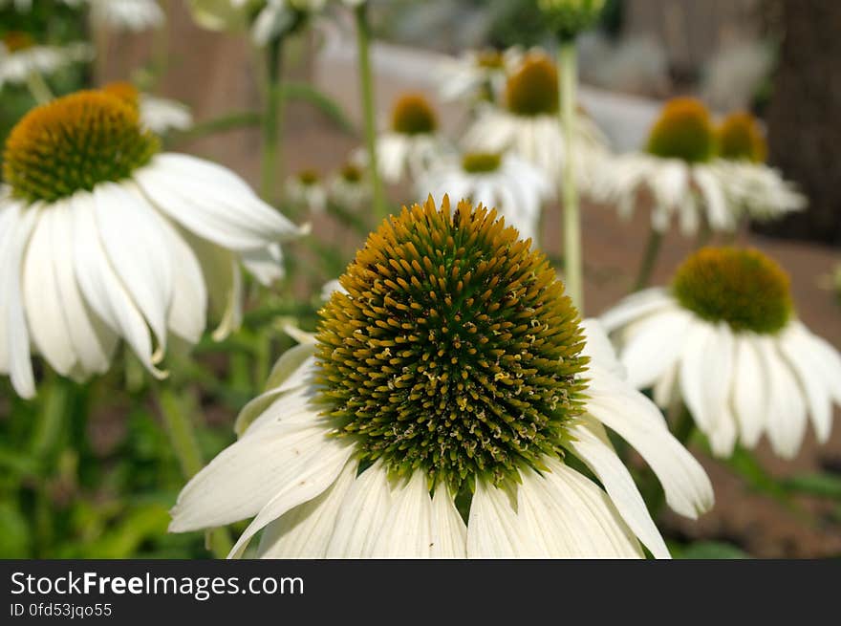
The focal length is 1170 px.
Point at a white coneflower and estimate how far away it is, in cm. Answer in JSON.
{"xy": [445, 417], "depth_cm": 16.5}
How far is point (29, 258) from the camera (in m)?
0.200
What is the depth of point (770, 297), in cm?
24.9
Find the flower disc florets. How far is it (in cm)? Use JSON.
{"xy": [451, 348], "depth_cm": 16.8}
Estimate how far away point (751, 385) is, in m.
0.232
